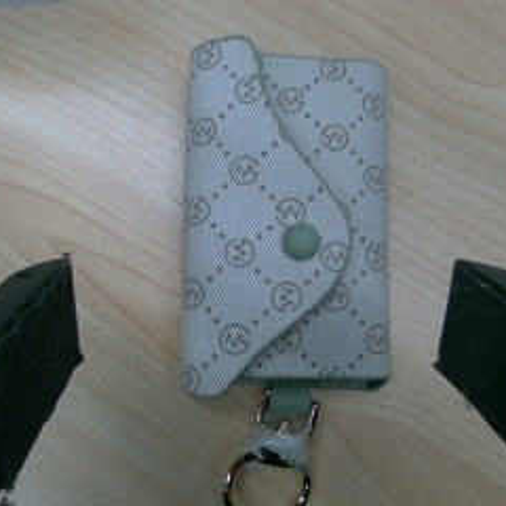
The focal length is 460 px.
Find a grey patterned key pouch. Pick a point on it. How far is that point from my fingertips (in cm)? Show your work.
Where the fingertips would meet: at (254, 279), depth ≈ 11.2 cm
Grey patterned key pouch: at (285, 317), depth ≈ 12.8 cm
Ahead = object depth - fingertip depth = 12.8 - 11.2 = 1.6 cm
Right of the fingertips ≈ 1.0 cm
Down from the fingertips ≈ 1.1 cm
Straight-line distance = sqrt(ahead^2 + right^2 + down^2) = sqrt(1.6^2 + 1.0^2 + 1.1^2) = 2.2 cm
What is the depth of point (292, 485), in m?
0.146
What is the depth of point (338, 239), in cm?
13.1
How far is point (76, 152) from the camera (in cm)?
15.9
